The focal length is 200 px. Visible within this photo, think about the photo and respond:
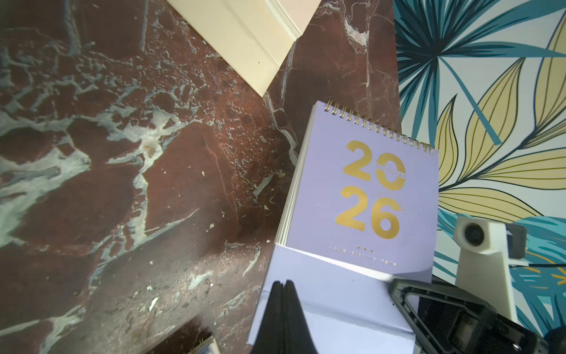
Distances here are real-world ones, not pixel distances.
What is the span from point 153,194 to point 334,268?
0.17 metres

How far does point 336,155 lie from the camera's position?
190 millimetres

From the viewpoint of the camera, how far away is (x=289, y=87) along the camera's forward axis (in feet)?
0.81

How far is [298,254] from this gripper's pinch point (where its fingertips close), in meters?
0.08

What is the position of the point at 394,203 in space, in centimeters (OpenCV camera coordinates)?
(10.9, 2.4, 19.3)

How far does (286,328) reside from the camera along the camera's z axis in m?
0.07

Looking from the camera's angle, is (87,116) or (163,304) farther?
(163,304)

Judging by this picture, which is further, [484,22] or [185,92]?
[484,22]

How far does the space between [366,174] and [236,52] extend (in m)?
0.17

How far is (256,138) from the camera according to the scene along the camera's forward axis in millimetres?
226

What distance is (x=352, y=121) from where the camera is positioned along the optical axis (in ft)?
0.66

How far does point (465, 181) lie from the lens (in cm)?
43.4

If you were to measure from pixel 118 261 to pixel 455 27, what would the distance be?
598 mm

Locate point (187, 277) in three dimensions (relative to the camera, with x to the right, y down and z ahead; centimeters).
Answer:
(-9.2, 9.3, 19.3)

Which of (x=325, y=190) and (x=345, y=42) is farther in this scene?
(x=345, y=42)

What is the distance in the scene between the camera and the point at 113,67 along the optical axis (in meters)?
0.15

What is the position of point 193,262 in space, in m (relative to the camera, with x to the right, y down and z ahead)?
(-0.088, 0.080, 0.196)

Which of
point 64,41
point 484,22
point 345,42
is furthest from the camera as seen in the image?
point 484,22

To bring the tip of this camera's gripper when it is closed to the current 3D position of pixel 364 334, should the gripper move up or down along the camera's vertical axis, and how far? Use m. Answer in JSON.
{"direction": "down", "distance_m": 0.079}

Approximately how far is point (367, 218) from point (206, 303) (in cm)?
18.3

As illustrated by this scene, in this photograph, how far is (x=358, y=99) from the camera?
331 millimetres

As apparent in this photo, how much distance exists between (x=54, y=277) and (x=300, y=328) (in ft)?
0.61

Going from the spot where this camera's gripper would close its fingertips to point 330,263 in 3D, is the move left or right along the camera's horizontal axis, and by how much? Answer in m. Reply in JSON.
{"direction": "right", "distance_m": 0.043}

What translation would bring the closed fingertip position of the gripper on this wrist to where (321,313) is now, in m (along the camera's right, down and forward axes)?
(0.033, 0.059, 0.074)

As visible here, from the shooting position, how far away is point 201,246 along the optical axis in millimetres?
199

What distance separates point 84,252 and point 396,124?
49.5 centimetres

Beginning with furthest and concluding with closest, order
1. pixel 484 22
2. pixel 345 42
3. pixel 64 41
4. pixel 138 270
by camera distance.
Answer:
pixel 484 22 > pixel 345 42 > pixel 138 270 > pixel 64 41
